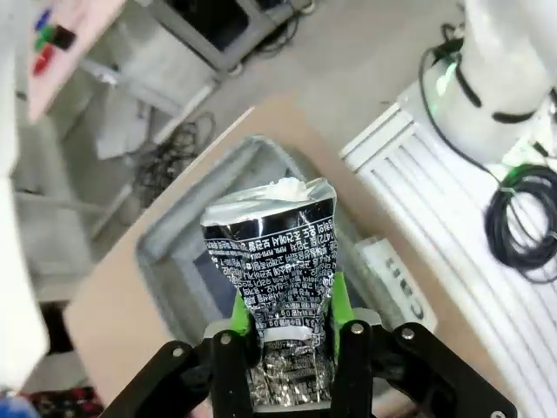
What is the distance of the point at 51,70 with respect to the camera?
3.034ft

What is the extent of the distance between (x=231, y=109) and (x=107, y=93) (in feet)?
3.462

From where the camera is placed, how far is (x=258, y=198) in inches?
4.64

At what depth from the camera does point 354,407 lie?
74 mm

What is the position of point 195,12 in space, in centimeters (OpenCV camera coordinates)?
(-36.5, -88.4, 116.0)

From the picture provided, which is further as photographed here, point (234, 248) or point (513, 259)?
point (513, 259)

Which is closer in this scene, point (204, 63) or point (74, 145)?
point (204, 63)

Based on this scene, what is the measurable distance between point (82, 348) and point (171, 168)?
3.799ft

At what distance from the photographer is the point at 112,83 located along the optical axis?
3.489 ft

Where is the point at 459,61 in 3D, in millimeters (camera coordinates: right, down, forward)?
(210, -177, 295)

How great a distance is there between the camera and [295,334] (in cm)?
12.3

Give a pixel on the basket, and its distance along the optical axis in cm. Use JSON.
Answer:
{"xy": [175, 228], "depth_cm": 37.1}

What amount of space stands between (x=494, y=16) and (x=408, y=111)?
11.55 inches

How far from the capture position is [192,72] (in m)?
1.403

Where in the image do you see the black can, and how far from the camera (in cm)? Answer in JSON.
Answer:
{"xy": [273, 248], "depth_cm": 11.3}

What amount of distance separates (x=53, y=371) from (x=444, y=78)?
2268 mm

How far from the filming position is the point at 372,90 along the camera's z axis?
1.197 meters

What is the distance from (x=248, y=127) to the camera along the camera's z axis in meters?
0.420

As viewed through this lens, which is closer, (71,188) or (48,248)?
(48,248)
